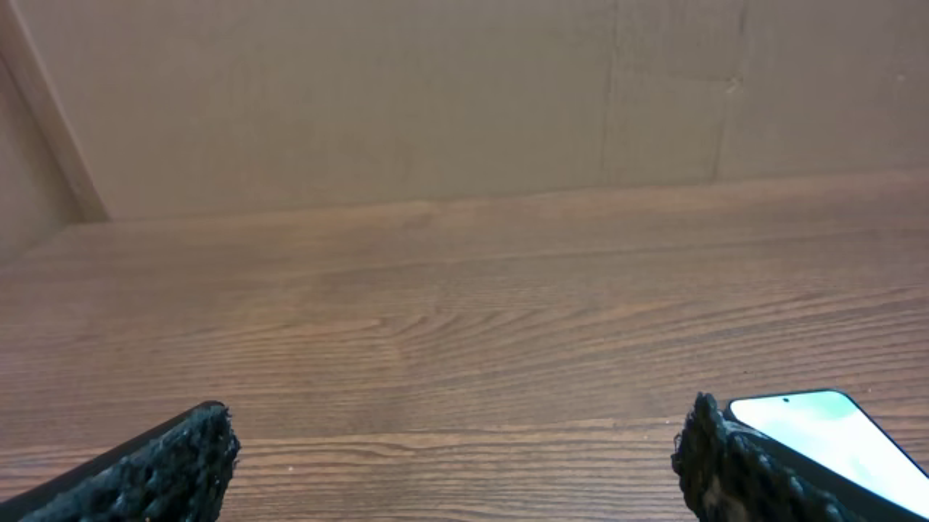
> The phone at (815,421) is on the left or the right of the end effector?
right
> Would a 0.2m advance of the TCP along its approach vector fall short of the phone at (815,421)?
no
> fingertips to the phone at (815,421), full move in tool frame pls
0.203m right, then 0.130m down, then 0.132m forward
